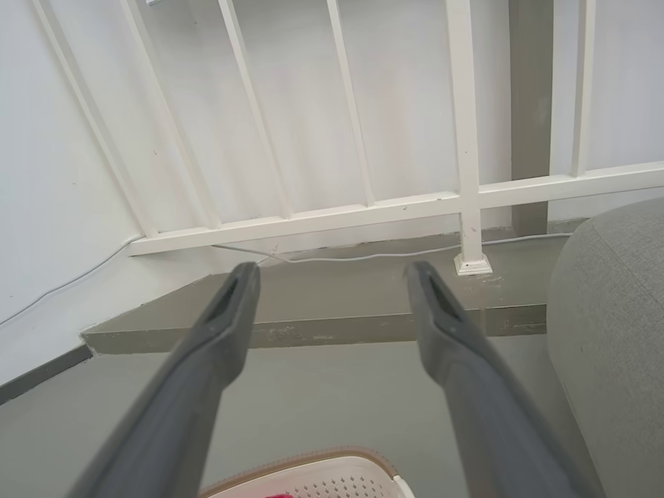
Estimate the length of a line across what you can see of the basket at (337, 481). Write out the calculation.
Physical size: about 21.2 cm
Edges: (223, 481), (404, 481)
Size in pixels = 404 - 223 = 181 px
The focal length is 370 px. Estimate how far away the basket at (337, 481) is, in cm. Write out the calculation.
Depth = focal length * physical size / size in pixels = 370 * 21.2 / 181 = 43.3 cm
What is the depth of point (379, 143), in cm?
96.9
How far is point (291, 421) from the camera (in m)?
0.663
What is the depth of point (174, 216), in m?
1.006
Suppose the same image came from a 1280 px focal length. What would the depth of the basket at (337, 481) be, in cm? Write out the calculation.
Depth = focal length * physical size / size in pixels = 1280 * 21.2 / 181 = 149.9 cm
